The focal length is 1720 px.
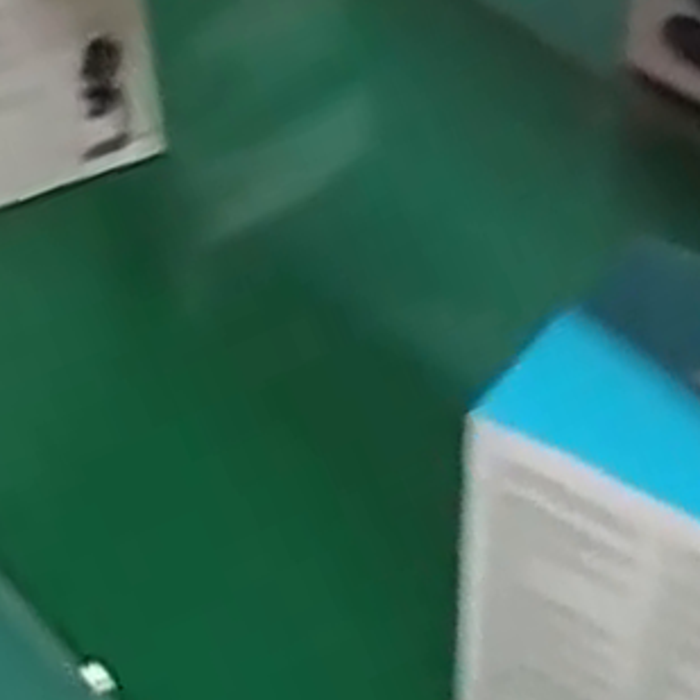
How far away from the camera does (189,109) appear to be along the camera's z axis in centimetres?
172.8

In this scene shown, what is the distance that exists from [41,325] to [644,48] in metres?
0.415

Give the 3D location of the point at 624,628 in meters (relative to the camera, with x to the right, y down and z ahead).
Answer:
(0.097, 0.099, 0.603)

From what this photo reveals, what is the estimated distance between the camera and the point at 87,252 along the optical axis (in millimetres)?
1098

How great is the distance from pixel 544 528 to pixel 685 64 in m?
0.564

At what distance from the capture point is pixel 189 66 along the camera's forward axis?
1.708 metres

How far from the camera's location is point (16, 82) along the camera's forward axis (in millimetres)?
987

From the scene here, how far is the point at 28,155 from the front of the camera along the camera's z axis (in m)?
1.022

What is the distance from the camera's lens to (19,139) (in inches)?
39.86

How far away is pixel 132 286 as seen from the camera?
3.563 feet

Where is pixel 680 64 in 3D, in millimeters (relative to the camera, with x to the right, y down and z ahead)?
(206, -177, 1078)

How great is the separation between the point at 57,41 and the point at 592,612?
52.1 centimetres

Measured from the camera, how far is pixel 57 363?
3.596 feet

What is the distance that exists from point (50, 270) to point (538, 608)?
0.553 meters

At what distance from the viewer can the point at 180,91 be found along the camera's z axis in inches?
67.77

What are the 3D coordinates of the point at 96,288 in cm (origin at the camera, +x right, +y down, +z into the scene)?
(-15.7, -3.7, 108.5)
